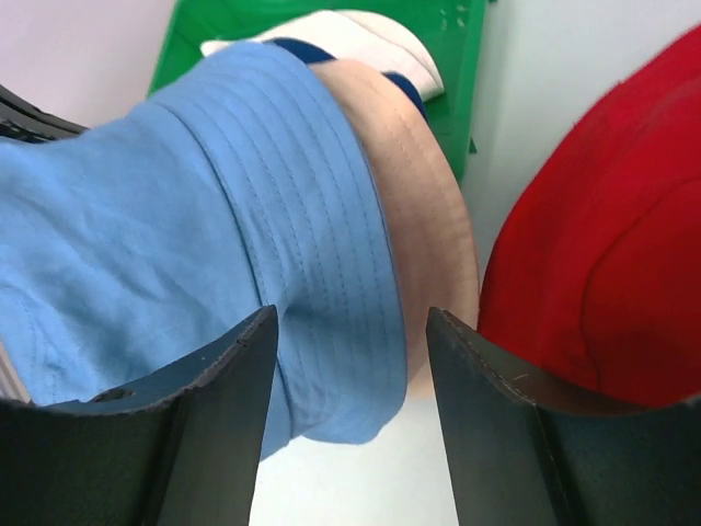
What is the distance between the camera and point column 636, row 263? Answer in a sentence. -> In this image, the depth of point column 636, row 263 is roughly 9.3 cm.
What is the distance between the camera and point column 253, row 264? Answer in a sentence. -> In this image, the depth of point column 253, row 264 is roughly 16.0 cm.
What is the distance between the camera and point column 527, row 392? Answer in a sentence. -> In this image, the depth of point column 527, row 392 is roughly 7.5 cm.
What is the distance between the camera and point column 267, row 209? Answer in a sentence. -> In this image, the depth of point column 267, row 209 is roughly 16.2 cm.
